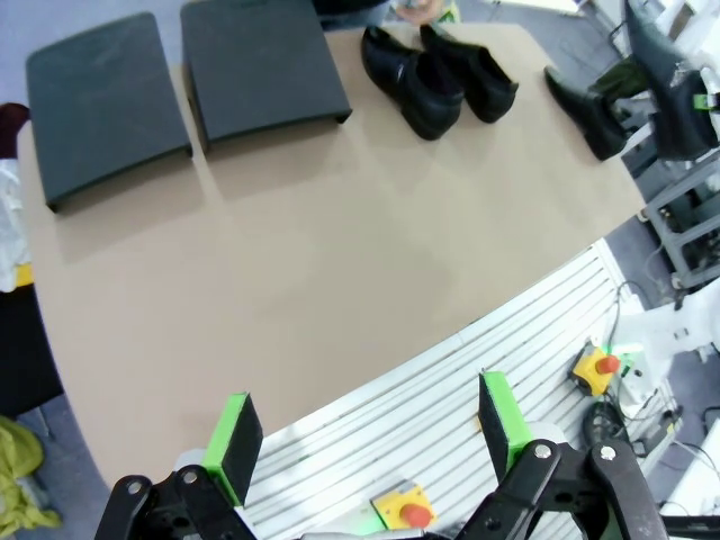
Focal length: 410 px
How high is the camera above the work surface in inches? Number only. 20.2
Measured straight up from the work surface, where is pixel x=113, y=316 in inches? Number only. 0.0
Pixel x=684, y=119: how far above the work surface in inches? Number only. 13.4
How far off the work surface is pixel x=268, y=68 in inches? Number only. 3.3
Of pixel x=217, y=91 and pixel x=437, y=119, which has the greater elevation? pixel x=217, y=91
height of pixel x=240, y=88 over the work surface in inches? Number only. 3.1
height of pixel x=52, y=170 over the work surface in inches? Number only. 2.8
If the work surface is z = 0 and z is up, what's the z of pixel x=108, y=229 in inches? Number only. 0.0
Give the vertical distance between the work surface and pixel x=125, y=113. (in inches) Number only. 3.2
